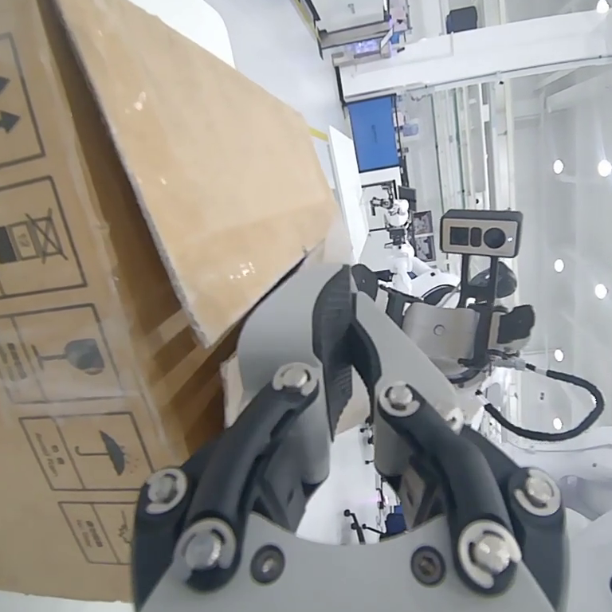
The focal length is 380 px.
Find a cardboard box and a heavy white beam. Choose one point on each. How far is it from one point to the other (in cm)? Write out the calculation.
Cardboard box: pixel (64, 201), depth ≈ 10.5 cm
Heavy white beam: pixel (588, 37), depth ≈ 411.0 cm
Offset in the image plane ≈ 401.5 cm
Depth offset = 411.0 - 10.5 = 400.5 cm
Distance = √(offset in the image plane² + depth offset²) = √(401.5² + 400.5²) = 567.1 cm
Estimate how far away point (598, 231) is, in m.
5.130
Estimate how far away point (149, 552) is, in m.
0.062
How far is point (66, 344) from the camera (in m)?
0.119
